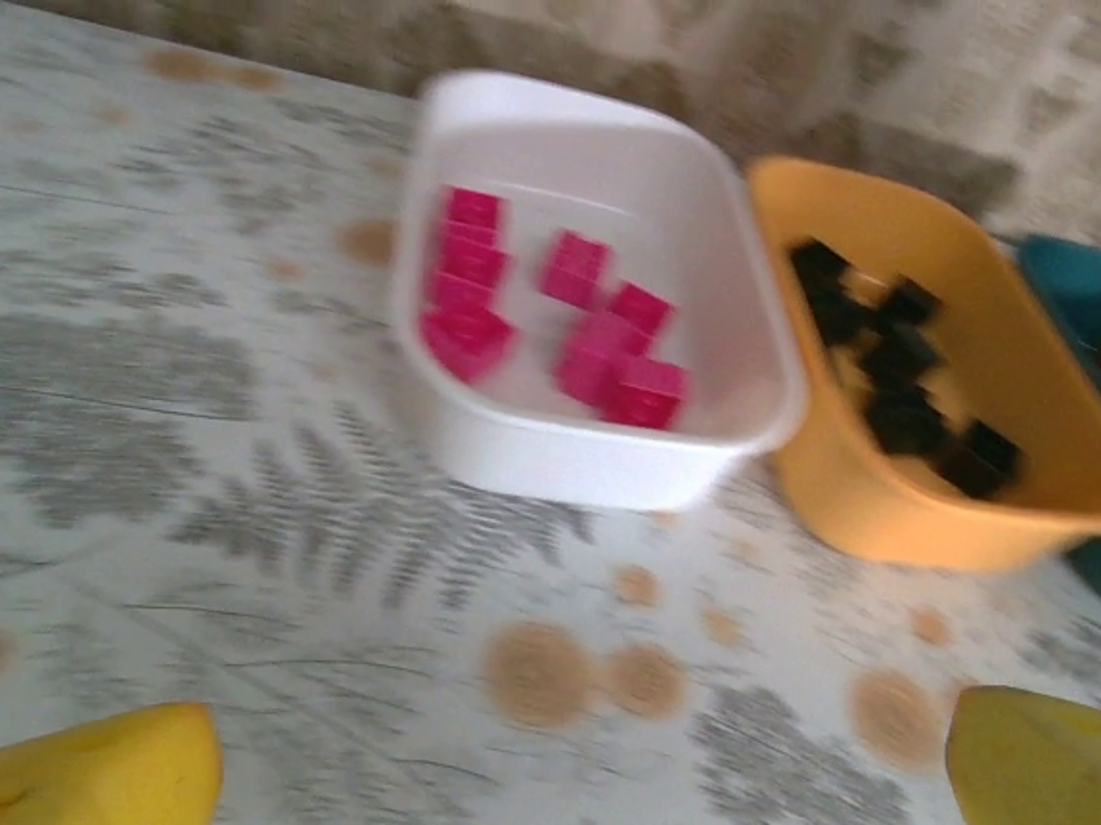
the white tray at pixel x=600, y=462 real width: 0.16m
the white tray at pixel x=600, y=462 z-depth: 0.28m
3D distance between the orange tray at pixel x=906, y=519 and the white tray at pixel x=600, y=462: 0.13m
